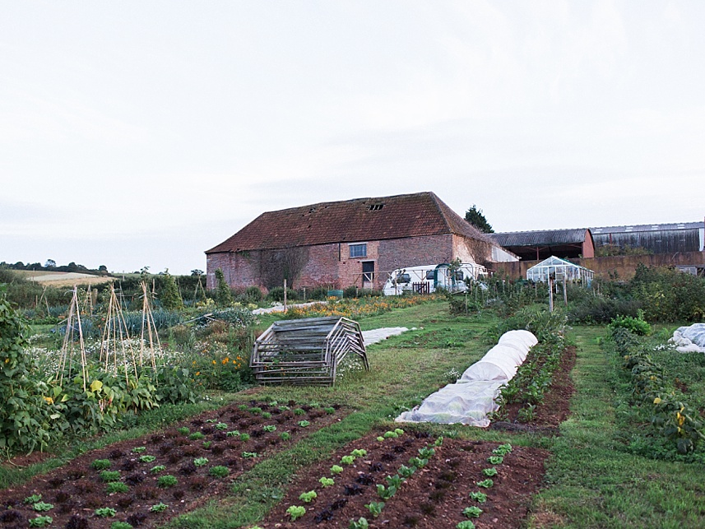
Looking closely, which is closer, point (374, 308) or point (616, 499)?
point (616, 499)

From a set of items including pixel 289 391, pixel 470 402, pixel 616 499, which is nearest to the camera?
pixel 616 499

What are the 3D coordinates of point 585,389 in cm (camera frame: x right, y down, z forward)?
(302, 163, 763)

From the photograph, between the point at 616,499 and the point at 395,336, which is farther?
the point at 395,336

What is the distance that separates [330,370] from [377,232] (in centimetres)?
2541

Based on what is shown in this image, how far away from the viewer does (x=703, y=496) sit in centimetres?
398

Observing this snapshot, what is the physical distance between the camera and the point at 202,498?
13.7 ft

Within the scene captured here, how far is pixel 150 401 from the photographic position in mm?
6531

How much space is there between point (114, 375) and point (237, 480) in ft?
8.65

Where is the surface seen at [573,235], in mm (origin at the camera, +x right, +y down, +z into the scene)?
(15285, -1987, 40572)

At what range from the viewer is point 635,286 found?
17.5m

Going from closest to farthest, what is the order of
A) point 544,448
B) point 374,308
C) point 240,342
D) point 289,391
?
1. point 544,448
2. point 289,391
3. point 240,342
4. point 374,308

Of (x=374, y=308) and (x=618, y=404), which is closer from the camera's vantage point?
(x=618, y=404)

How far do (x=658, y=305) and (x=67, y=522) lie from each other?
14576 mm

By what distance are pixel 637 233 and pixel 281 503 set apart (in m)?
45.8

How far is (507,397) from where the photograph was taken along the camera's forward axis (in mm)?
6777

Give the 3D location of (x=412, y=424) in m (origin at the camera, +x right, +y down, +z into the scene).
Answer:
(0.62, 1.64, 6.01)

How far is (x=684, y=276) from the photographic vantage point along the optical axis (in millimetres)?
16271

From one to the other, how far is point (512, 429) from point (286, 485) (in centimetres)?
252

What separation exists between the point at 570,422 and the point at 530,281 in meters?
16.3

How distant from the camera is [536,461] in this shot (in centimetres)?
487

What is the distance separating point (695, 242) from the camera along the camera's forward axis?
41.4 meters

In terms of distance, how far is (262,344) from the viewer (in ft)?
28.4
